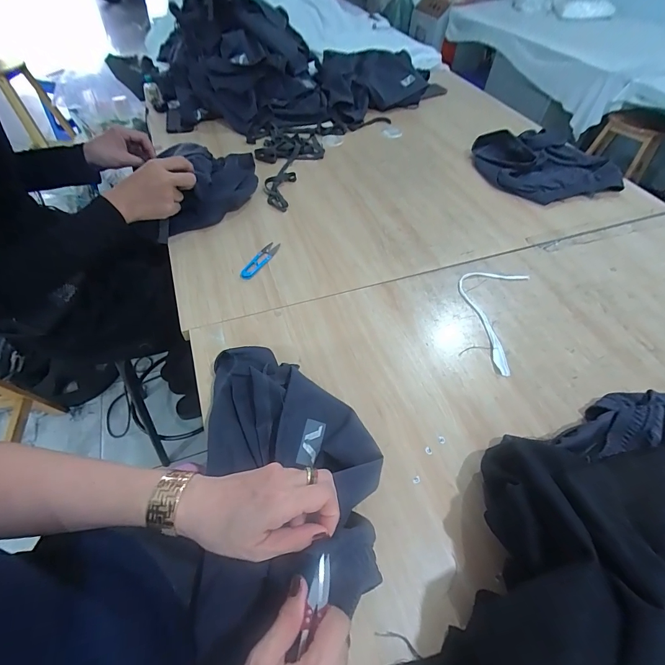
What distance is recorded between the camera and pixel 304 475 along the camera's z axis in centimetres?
30.8

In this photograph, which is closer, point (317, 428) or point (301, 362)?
point (317, 428)

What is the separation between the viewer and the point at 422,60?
1340 mm

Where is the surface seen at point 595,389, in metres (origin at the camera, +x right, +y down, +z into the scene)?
(0.409, 0.089, 0.550)

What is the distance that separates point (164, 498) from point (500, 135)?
109.8 centimetres

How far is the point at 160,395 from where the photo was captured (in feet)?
4.447

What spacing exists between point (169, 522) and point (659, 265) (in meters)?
0.988

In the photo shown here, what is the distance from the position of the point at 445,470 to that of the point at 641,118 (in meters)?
2.005

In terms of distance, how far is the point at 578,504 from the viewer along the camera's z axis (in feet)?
1.184

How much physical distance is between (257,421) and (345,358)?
17.9cm

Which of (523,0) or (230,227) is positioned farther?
(523,0)

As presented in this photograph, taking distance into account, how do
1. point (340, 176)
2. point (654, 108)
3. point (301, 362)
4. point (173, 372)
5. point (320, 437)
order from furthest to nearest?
point (654, 108) → point (173, 372) → point (340, 176) → point (301, 362) → point (320, 437)

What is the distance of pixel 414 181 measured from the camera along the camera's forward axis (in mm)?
905

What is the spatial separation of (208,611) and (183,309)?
0.447 meters

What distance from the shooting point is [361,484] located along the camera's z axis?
0.387 metres

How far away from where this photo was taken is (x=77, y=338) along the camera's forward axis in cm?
68.4

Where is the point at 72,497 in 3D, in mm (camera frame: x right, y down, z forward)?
(-212, 135, 289)

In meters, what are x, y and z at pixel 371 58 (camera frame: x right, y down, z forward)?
(0.130, -0.919, 1.185)

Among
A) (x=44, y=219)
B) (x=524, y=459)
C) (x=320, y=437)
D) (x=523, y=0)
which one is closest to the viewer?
(x=524, y=459)

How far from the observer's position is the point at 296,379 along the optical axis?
50.1 cm

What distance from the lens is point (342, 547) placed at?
308 mm

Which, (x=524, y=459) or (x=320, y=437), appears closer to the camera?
(x=524, y=459)

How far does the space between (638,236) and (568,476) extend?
70.0 cm
